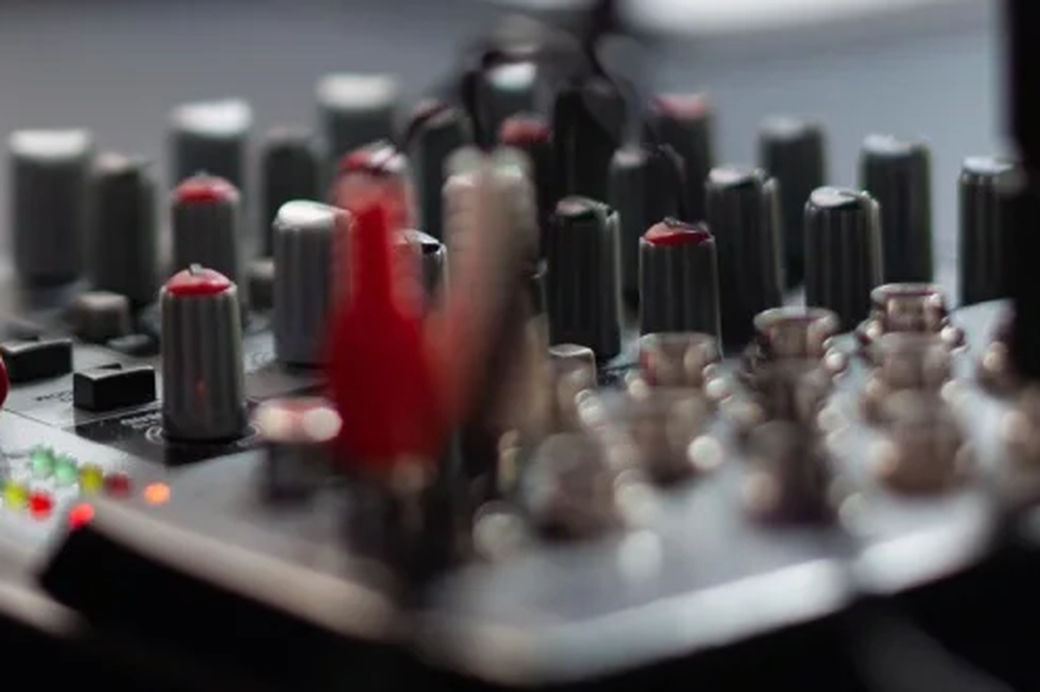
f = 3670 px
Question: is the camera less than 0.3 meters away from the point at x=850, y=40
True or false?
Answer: False

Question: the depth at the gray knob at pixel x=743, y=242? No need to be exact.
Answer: 0.54 meters

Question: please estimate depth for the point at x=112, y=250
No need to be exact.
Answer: 0.58 meters

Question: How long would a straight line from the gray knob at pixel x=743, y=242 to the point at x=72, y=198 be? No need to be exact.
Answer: 0.11 meters

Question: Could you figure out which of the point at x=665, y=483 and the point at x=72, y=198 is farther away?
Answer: The point at x=72, y=198

